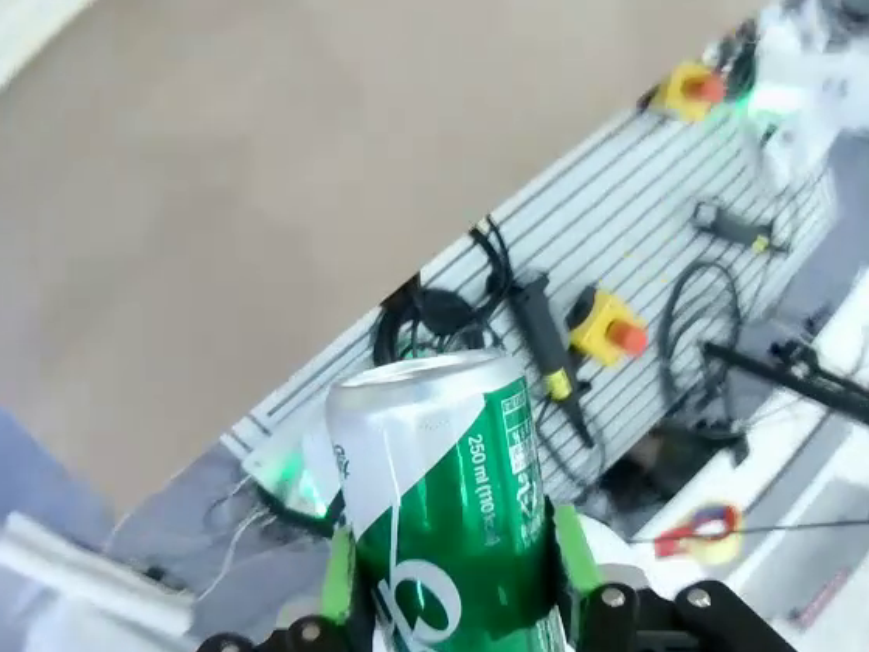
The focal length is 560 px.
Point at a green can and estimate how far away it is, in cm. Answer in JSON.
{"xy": [432, 433], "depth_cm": 10.9}
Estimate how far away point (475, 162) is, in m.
0.462
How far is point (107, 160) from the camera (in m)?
0.351
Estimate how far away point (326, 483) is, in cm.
61.9
